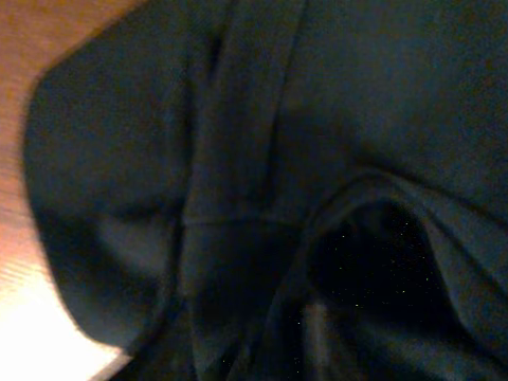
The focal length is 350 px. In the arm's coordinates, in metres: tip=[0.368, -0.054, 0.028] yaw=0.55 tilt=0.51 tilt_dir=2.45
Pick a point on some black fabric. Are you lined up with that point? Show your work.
Black fabric: at (256, 128)
Going straight down, the gripper lands at: (262, 295)
Gap right in the picture ≈ -0.004 m
Gap up in the picture ≈ 0.055 m
Picture right, in the arm's axes = (cos(yaw), sin(yaw)) = (cos(0.55), sin(0.55)) = (0.853, 0.523)
Picture up, in the arm's axes = (-sin(yaw), cos(yaw)) = (-0.523, 0.853)
Move = gap right × picture right + gap up × picture up = -0.004 × (0.853, 0.523) + 0.055 × (-0.523, 0.853) = (-0.032, 0.045) m
Goal = tip + move = (0.368, -0.054) + (-0.032, 0.045) = (0.336, -0.009) m
Length of the move = √((-0.032)² + 0.045²) = 0.055 m
Lined up (within 0.02 m)? 0.055 ≥ 0.02, so no
